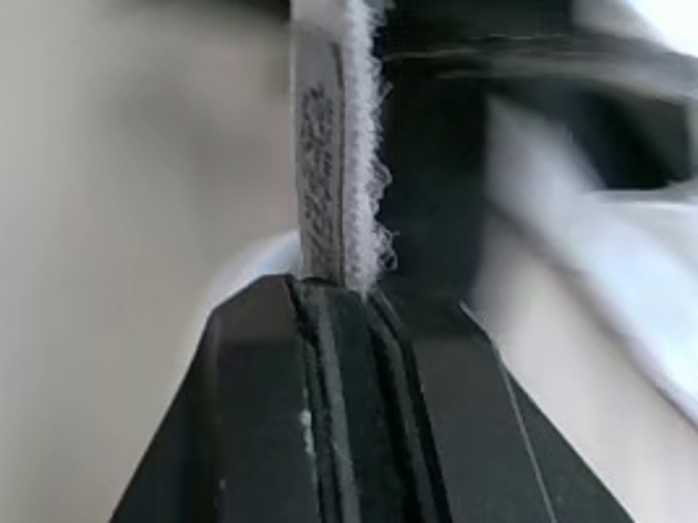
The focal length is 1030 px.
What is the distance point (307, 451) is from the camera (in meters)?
0.065

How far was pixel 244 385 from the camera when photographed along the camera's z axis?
0.226ft

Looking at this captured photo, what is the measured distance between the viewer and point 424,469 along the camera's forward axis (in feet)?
0.215

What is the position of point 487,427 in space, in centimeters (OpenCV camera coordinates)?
(0.9, 1.1, 6.9)

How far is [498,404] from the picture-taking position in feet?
0.237

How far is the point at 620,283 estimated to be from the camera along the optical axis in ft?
1.177

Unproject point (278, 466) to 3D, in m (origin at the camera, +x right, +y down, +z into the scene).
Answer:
(-0.005, 0.013, 0.064)

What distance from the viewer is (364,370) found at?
73 millimetres

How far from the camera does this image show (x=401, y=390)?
0.071 meters

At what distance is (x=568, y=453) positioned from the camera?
2.83 inches

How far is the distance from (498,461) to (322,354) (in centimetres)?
1.4
